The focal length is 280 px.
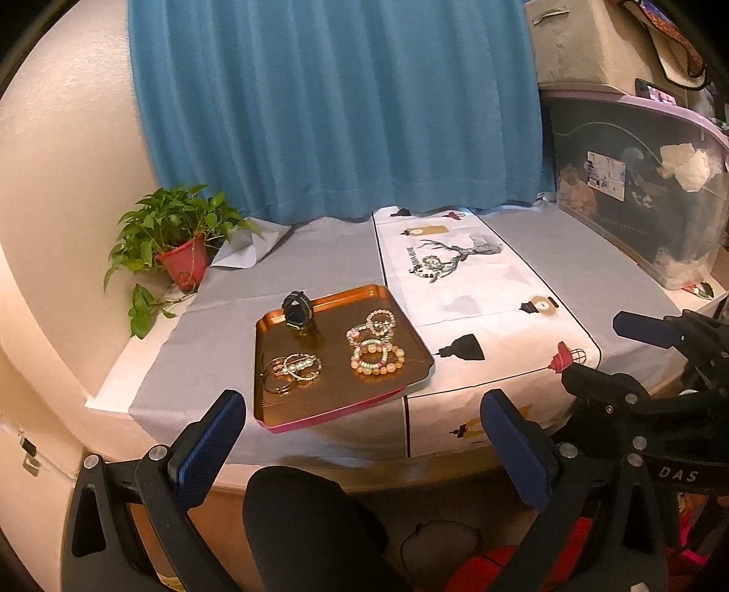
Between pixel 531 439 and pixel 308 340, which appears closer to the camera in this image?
pixel 531 439

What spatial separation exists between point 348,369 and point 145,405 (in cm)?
38.7

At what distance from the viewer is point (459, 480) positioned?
2.137 ft

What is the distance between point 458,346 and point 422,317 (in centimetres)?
8.9

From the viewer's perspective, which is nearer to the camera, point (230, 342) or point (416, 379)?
point (416, 379)

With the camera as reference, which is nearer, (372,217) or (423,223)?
(423,223)

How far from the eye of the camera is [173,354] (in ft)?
1.585

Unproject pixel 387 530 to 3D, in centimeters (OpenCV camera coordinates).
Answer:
(6.7, 58.6, 57.2)

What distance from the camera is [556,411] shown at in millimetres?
370

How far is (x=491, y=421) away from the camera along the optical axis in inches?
3.77

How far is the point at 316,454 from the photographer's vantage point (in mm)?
389

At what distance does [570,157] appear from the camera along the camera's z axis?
614 mm

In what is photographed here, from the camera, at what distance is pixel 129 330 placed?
0.560 m

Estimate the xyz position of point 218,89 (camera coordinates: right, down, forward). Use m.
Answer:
(-0.405, -0.618, 0.531)

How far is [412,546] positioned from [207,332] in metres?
0.724

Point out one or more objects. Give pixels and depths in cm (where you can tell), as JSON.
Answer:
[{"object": "copper tray", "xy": [332, 391], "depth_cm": 36.8}, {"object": "printed white runner", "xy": [460, 291], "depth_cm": 49.8}, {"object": "blue curtain", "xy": [337, 109], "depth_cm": 62.8}, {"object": "potted plant", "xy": [180, 248], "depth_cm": 59.5}, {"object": "dark watch", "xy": [297, 313], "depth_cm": 47.0}, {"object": "dark storage box", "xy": [638, 191]}]

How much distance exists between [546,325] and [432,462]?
15.69 inches

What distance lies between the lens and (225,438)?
8.7 cm
